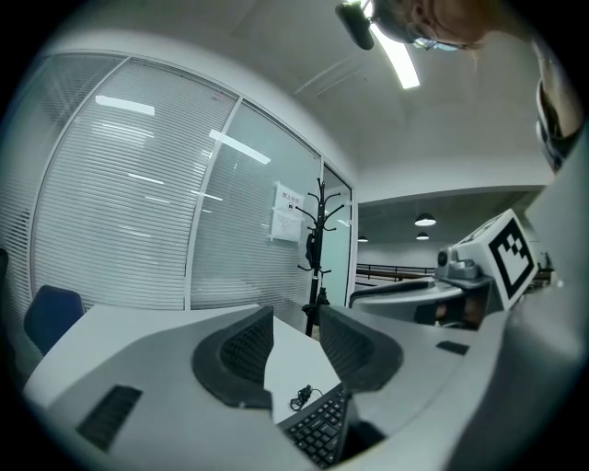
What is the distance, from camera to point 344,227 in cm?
205.5

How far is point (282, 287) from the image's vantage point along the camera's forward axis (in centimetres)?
112.1

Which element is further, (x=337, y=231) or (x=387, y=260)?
(x=387, y=260)

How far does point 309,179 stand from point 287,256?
842 millimetres

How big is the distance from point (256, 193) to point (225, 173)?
0.265 meters

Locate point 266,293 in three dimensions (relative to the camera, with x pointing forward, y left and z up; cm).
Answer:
(101.0, 22.7, -45.3)

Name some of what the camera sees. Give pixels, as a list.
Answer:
- keys (317, 433)

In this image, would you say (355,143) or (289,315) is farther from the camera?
(355,143)

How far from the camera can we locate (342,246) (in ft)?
6.531

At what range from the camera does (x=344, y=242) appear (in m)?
2.028

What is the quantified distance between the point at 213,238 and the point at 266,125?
1090mm

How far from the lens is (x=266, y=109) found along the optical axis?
1.016 meters

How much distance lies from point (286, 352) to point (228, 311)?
18.59 inches

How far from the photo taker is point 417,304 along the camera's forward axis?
0.268ft

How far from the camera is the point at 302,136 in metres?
1.319

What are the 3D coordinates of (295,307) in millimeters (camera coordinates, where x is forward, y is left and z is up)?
(1211, -1, -680)

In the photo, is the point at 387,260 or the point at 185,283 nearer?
the point at 185,283

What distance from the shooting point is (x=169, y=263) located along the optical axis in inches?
23.01
